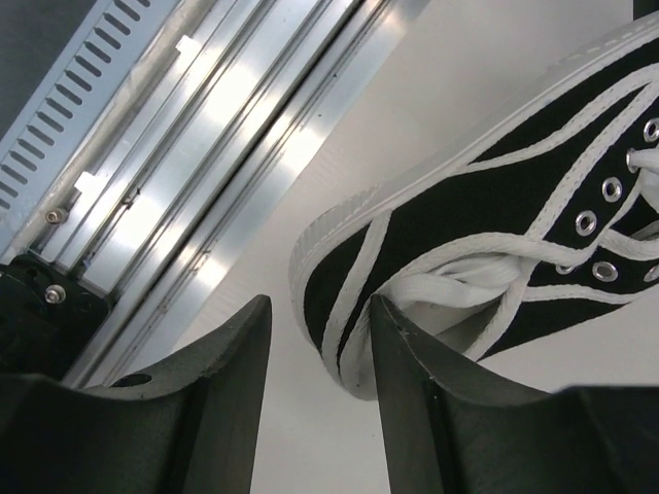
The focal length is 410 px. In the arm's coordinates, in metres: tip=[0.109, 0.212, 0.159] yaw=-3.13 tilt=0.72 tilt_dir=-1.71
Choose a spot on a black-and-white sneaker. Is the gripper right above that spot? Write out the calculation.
Black-and-white sneaker: pixel (516, 237)
Spot straight below the gripper: (319, 305)
Error right in the image ≈ 0.063 m
Error up in the image ≈ 0.027 m
Image right, in the arm's axes = (cos(yaw), sin(yaw)) = (cos(-3.13), sin(-3.13)) = (-1.000, -0.012)
Image up, in the arm's axes = (-sin(yaw), cos(yaw)) = (0.012, -1.000)
Move = error right * image right + error up * image up = 0.063 * (-1.000, -0.012) + 0.027 * (0.012, -1.000) = (-0.063, -0.028) m
Target = tip + move = (0.109, 0.212) + (-0.063, -0.028) = (0.046, 0.184) m
Length of the move = sqrt((-0.063)^2 + (-0.028)^2) = 0.069 m
Lined up (within 0.02 m)? 0.069 >= 0.02, so no
